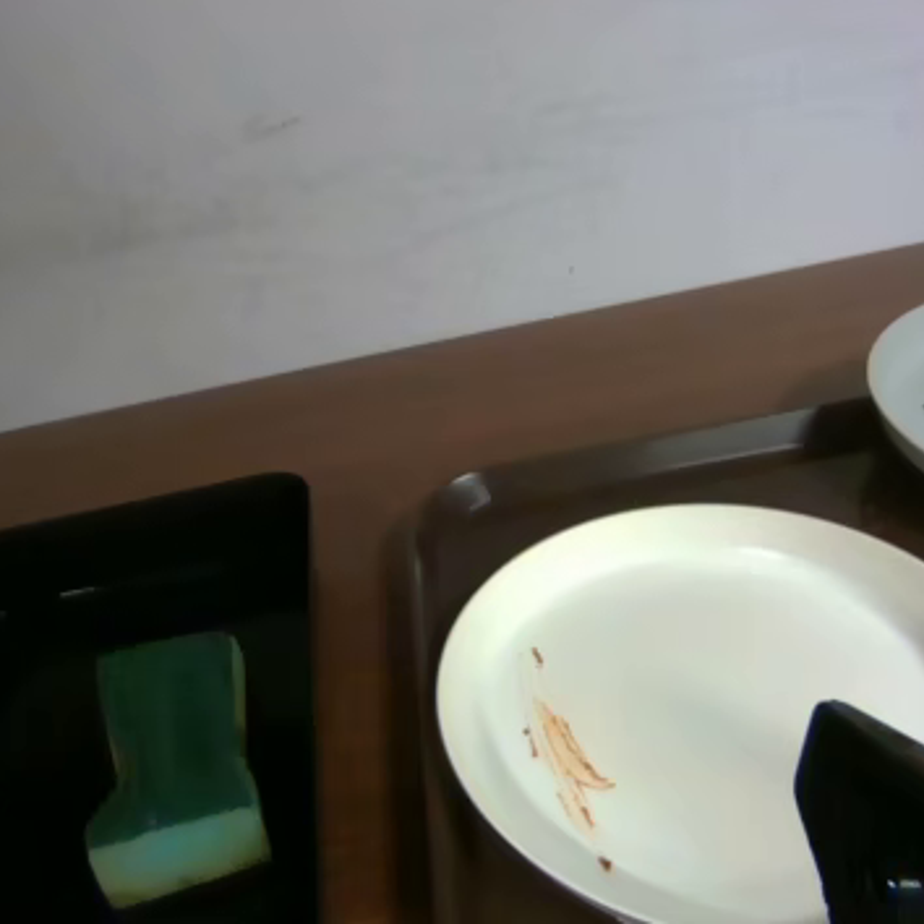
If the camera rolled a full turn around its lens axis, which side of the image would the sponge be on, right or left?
left

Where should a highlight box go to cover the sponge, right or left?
left

